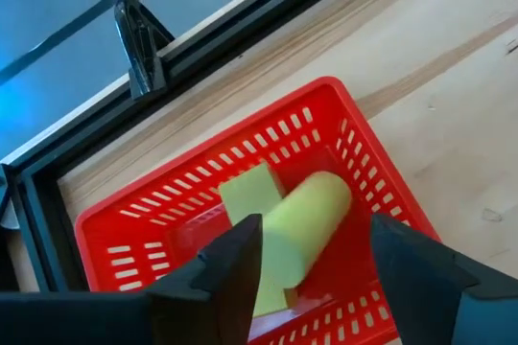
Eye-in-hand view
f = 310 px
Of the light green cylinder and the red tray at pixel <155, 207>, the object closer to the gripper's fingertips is the light green cylinder.
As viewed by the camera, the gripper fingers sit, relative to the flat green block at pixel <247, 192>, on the right.
